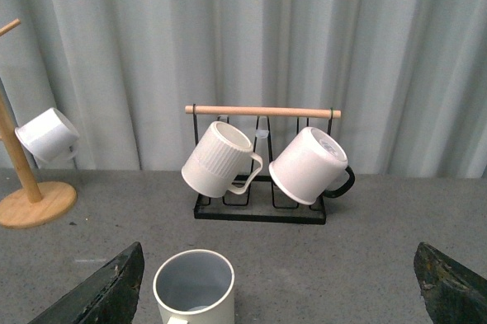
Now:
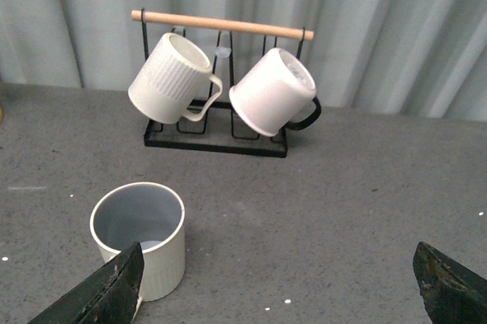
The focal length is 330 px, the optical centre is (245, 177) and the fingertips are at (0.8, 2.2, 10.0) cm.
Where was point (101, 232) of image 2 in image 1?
[161, 295]
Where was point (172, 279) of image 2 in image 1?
out of view
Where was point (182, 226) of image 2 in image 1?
[232, 290]
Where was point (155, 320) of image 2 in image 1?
out of view
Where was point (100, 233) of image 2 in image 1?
[161, 296]
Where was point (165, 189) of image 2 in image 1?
[216, 255]
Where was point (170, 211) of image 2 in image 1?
[221, 276]
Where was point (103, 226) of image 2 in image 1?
[163, 289]
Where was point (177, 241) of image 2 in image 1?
[227, 305]
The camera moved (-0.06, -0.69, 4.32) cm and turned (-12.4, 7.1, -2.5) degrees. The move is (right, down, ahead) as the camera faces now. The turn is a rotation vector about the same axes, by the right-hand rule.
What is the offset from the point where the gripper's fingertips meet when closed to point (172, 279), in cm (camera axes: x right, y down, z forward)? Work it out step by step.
In image 1: out of view, so can't triangulate
Depth by eye ≈ 32.7 cm
Right of the camera ≈ -7.2 cm
Down from the camera ≈ 10.3 cm
Offset = (right, down, depth) - fingertips = (-7.2, 10.3, 32.7) - (0.8, 2.2, 10.0) = (-8.0, 8.1, 22.7) cm
If I closed now, would that point be between the fingertips? no
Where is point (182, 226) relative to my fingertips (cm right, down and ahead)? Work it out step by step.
In image 1: (232, 290)
Lens distortion: small, but there's too little parallax to triangulate reliably
Depth by eye ≈ 29.8 cm
Right of the camera = (x - centre x) × depth / focal length = (182 - 245) × 29.8 / 330 = -5.7 cm
Down from the camera = (y - centre y) × depth / focal length = (226 - 177) × 29.8 / 330 = 4.4 cm
Offset = (right, down, depth) - fingertips = (-5.7, 4.4, 29.8) - (0.8, 2.2, 10.0) = (-6.5, 2.2, 19.8) cm
If I closed now, would that point be between the fingertips? no
